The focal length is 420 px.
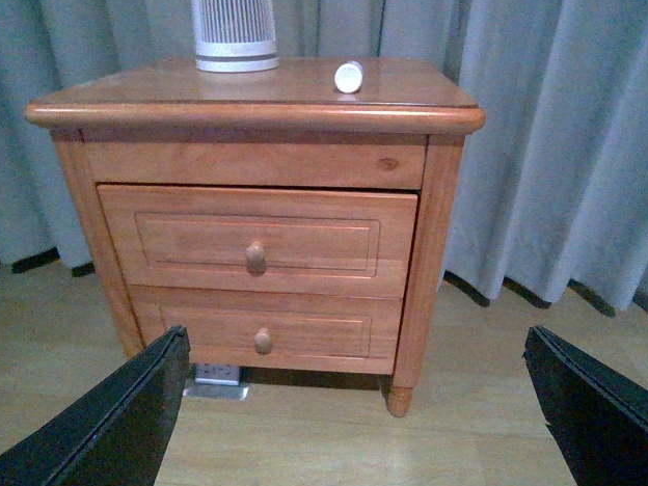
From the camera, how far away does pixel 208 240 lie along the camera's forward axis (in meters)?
0.52

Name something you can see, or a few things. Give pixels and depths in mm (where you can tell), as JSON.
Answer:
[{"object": "small white medicine bottle", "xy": [349, 77], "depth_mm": 465}, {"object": "drawer", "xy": [257, 243], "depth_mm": 516}, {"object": "nightstand", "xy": [404, 99]}]

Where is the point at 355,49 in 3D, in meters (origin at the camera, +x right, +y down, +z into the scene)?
(0.059, -0.359, 0.768)

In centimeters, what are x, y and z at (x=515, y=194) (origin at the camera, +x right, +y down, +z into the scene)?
(37.1, -9.3, 80.0)

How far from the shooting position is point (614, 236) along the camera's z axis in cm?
85.9

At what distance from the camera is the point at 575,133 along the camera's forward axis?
2.515 ft

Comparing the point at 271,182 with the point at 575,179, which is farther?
the point at 575,179

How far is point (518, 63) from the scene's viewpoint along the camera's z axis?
722 mm

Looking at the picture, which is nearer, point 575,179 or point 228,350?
point 228,350

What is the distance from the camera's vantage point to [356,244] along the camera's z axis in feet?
1.66

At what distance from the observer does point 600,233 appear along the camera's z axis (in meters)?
0.87

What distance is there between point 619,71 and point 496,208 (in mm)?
303

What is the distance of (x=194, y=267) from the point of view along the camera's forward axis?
21.45 inches

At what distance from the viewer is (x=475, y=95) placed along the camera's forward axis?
28.51 inches

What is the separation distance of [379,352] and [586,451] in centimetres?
53.1

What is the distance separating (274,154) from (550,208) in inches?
25.61

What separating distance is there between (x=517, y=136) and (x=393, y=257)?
1.412 ft

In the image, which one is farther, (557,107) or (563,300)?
(563,300)
